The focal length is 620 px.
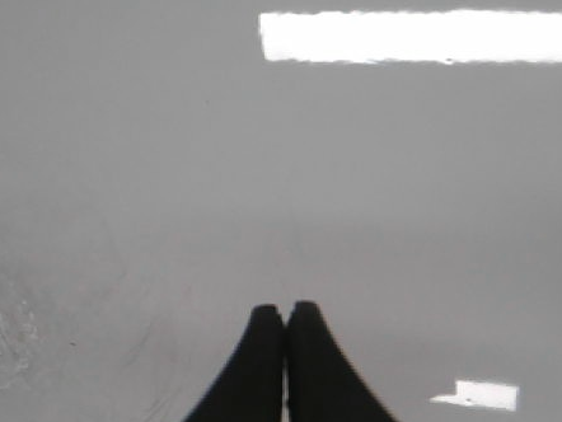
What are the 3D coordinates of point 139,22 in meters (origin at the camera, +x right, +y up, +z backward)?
(-0.082, 0.109, -0.356)

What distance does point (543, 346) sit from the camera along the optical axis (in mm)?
296

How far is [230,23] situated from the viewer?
347mm

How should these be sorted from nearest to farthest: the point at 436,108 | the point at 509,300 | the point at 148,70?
1. the point at 509,300
2. the point at 436,108
3. the point at 148,70

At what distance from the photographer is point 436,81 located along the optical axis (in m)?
0.32

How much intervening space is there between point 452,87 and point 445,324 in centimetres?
12.1

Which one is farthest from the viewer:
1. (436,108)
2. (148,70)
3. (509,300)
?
(148,70)

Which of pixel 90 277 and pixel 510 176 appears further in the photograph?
pixel 90 277

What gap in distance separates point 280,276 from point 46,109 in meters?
0.17

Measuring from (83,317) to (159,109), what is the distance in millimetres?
118

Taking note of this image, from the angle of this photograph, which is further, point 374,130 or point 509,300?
point 374,130

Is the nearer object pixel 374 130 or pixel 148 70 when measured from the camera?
pixel 374 130

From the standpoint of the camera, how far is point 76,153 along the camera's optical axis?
349mm

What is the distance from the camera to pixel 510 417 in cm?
29.4

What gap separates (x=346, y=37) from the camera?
0.34 meters

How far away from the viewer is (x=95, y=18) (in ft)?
1.18

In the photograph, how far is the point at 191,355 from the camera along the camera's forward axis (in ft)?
1.06

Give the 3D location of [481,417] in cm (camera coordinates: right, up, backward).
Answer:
(9.3, -9.6, -29.6)

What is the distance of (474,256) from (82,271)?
0.20m

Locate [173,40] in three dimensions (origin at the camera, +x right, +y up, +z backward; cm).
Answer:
(-6.1, 9.7, -35.1)

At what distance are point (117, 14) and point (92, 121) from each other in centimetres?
6.5

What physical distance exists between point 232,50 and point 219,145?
5.5cm

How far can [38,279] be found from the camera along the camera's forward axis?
13.41 inches
